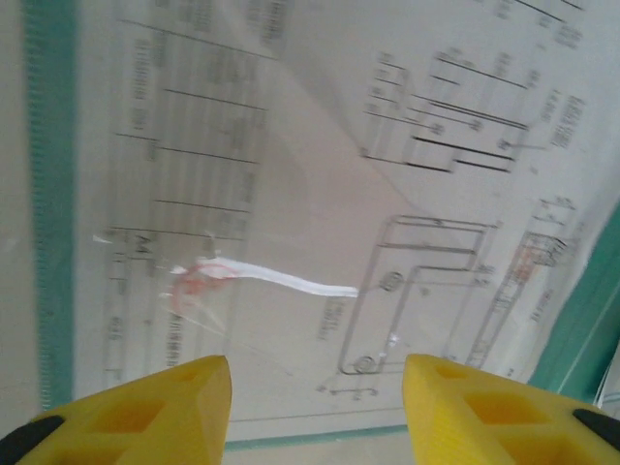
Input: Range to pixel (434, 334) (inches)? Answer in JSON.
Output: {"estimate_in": 6.7}
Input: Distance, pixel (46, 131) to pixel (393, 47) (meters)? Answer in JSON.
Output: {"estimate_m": 0.097}
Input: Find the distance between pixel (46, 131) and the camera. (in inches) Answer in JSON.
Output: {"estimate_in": 3.7}
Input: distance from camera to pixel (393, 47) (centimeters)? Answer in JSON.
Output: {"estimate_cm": 11.2}
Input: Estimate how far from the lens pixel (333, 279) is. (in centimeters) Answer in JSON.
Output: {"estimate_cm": 14.0}
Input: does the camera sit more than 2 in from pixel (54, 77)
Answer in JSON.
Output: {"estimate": true}
